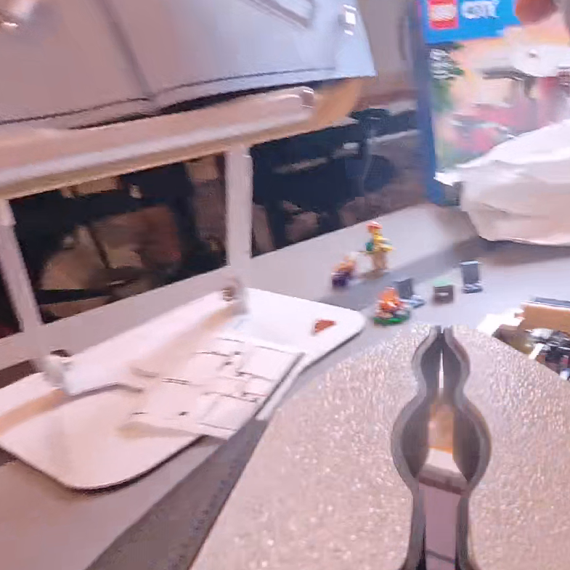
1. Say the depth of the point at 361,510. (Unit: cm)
About 7.6 centimeters.
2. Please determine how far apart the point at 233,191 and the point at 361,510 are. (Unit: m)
About 0.378 meters.
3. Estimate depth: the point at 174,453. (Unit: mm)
About 336 millimeters.
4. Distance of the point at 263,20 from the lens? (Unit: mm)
About 379 millimeters.
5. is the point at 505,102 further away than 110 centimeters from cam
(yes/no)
No.
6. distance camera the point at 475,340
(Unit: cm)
About 11.1 centimeters.
